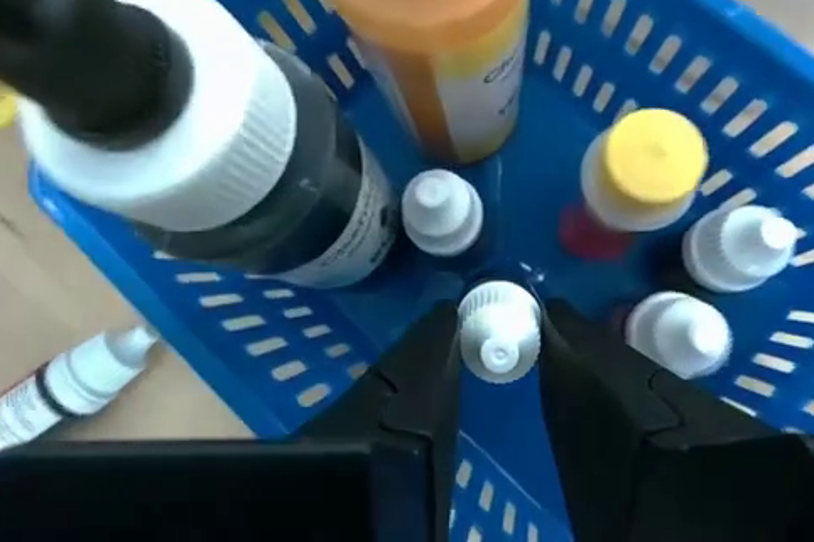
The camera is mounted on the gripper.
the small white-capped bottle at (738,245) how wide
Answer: approx. 0.022m
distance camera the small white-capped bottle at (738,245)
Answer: approx. 0.103m
